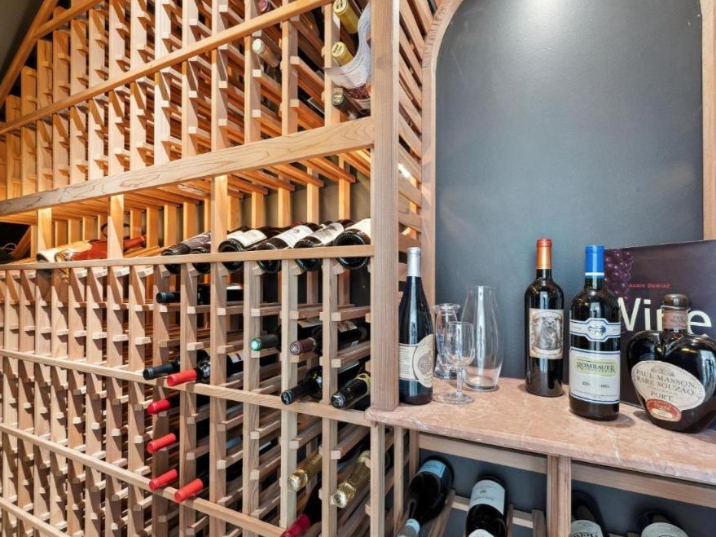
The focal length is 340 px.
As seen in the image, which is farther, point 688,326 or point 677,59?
point 677,59

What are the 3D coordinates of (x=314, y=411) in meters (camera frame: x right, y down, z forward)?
(-0.09, 0.31, 0.73)

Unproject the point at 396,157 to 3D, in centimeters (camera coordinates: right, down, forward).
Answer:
(8, -22, 68)

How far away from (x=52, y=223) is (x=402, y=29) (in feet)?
5.87

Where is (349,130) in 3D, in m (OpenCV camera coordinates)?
(-0.01, -0.28, 0.72)

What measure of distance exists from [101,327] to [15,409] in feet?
2.09

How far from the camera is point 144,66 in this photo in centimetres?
107

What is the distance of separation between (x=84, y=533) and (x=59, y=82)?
159 cm

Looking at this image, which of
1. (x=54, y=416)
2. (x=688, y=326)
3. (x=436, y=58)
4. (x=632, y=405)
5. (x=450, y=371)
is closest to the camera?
(x=688, y=326)

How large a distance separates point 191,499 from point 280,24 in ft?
4.03

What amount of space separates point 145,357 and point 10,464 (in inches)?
34.5

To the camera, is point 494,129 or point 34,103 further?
point 34,103

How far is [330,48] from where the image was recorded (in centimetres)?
77

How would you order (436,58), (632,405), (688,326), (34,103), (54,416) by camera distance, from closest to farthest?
(688,326)
(632,405)
(436,58)
(54,416)
(34,103)

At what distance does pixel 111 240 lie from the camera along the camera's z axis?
44.1 inches

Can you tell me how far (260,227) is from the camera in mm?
1093

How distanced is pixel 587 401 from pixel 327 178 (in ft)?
3.00

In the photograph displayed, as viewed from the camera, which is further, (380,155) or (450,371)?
(450,371)

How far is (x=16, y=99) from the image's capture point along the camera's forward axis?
158 cm

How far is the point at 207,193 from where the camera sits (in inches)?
46.6

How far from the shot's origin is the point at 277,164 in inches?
32.2

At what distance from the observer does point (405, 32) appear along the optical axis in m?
0.86

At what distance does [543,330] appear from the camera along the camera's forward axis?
27.0 inches
